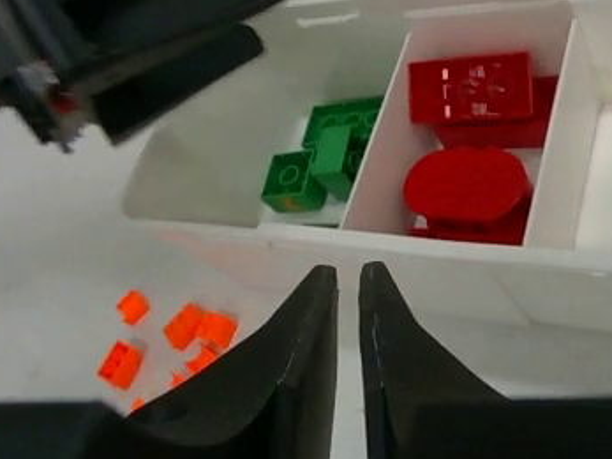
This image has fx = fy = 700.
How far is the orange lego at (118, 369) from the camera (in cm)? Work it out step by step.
Real size ≈ 2.5 cm
Edge pixels: (111, 384), (131, 345)
Size in pixels = sqrt((131 - 111)^2 + (384 - 345)^2) = 44 px
Depth = focal length * real size / size in pixels = 700 * 2.5 / 44 = 39.8 cm
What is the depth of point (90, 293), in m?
0.472
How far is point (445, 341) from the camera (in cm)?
33.7
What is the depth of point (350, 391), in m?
0.082
